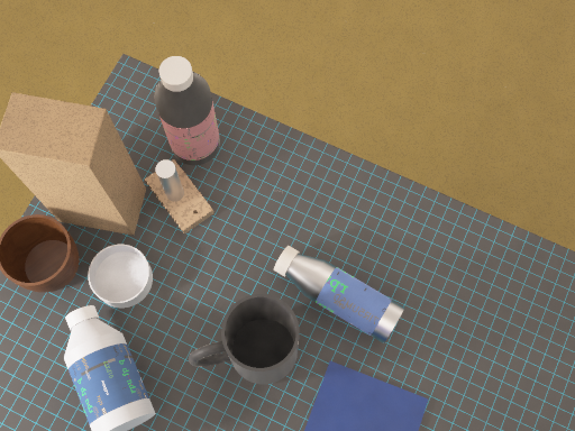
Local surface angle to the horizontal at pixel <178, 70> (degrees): 0
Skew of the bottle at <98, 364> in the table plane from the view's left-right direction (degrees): 64
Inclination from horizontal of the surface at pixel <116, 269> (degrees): 0
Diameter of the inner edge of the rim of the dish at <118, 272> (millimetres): 59
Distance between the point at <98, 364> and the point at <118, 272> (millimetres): 117
